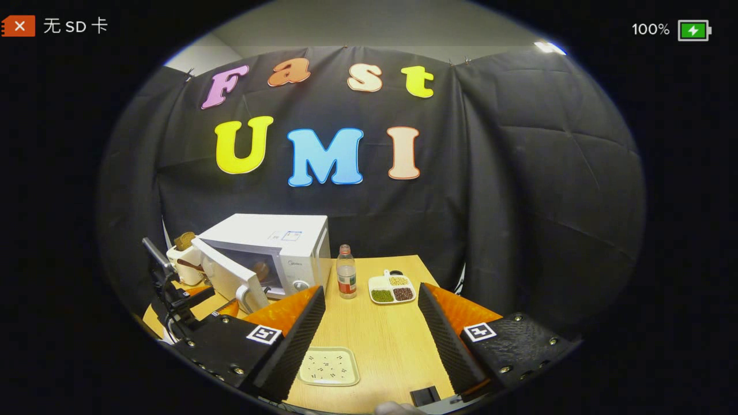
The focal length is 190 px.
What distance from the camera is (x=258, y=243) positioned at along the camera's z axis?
0.42m

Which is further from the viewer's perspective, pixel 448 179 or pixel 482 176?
pixel 448 179

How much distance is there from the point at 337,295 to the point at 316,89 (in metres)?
1.01

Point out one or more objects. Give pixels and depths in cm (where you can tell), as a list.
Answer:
- white speckled plate [328, 367]
- bottle [346, 279]: 51.5 cm
- microwave [277, 236]: 47.7 cm
- divided dish [392, 288]: 59.1 cm

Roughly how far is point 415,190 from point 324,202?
455 millimetres

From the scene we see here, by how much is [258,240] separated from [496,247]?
93.0 centimetres

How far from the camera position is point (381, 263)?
783 millimetres

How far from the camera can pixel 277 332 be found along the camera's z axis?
64 millimetres

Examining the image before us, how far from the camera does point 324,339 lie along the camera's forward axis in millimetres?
360

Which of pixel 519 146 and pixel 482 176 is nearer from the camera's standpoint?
pixel 519 146

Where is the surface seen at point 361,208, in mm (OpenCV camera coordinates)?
(-40, -15, 889)

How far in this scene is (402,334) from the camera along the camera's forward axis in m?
0.39

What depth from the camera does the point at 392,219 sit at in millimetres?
930

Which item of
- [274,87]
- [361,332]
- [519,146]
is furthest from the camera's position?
[274,87]

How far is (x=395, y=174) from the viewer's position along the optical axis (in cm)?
88.0

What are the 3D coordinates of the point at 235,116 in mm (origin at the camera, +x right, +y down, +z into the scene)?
(-670, -534, 617)

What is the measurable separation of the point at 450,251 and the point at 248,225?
1.06 metres

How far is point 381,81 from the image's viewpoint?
2.423ft
